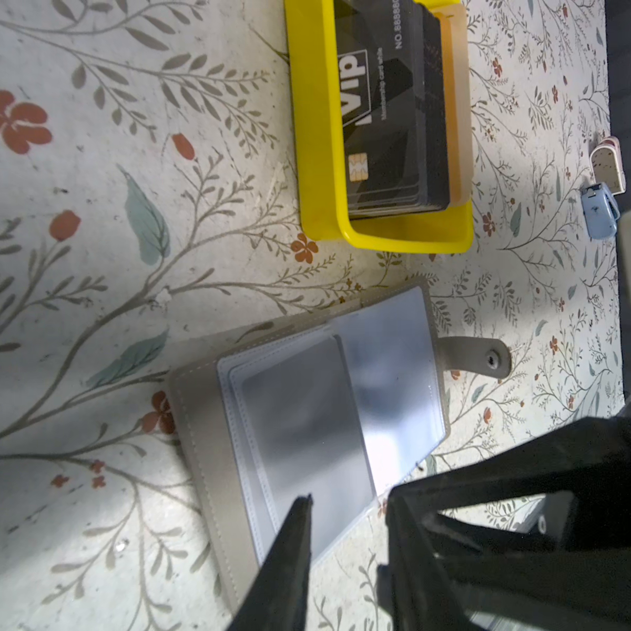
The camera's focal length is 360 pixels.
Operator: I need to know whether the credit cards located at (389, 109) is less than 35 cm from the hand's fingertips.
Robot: yes
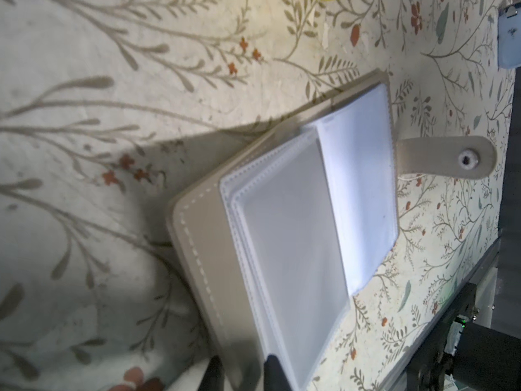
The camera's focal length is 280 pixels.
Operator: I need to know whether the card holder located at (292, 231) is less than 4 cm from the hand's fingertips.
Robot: no
